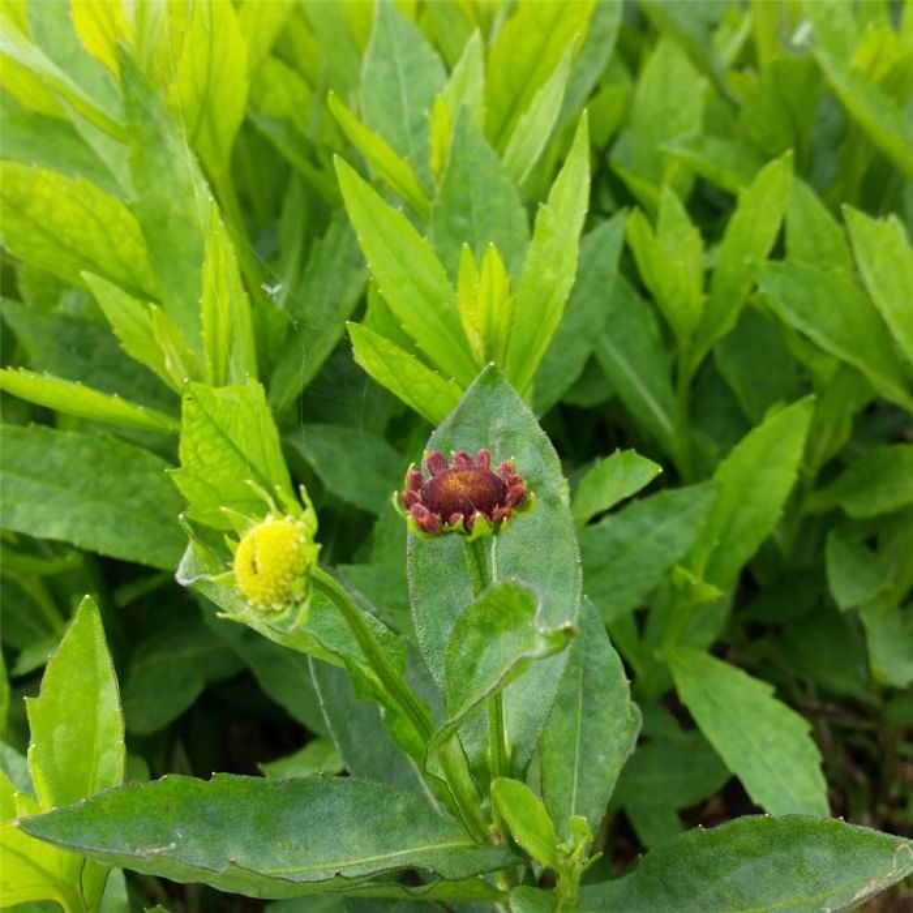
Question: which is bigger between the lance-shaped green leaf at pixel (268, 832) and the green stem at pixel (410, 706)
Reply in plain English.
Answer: Probably the lance-shaped green leaf.

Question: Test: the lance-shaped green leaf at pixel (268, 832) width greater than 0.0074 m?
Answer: Yes.

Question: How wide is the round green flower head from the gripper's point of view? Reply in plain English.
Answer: About 0.013 m, judging by the image.

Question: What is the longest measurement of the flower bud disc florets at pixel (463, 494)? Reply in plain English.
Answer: 0.019 m or so.

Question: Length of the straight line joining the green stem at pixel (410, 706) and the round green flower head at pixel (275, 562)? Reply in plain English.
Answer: approx 0.047 m

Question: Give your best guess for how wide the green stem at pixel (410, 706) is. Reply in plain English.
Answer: Roughly 0.003 m.

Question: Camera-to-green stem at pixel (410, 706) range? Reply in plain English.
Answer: I'd estimate 0.298 m.

